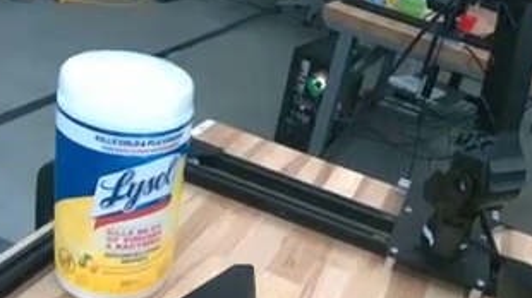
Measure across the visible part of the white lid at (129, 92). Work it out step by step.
Physical size ≈ 10.1 cm
Endpoints: (59, 86), (193, 98)
Apparent size = √((193 − 59)² + (98 − 86)²) = 135 px
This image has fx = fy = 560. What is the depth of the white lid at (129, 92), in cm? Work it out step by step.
Distance = focal length × physical size ÷ apparent size = 560 × 10.1 ÷ 135 = 41.9 cm
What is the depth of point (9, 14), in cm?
351.8
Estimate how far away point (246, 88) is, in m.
3.427
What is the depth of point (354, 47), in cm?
204.6
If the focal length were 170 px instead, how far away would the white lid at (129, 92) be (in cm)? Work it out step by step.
Distance = focal length × physical size ÷ apparent size = 170 × 10.1 ÷ 135 = 12.7 cm
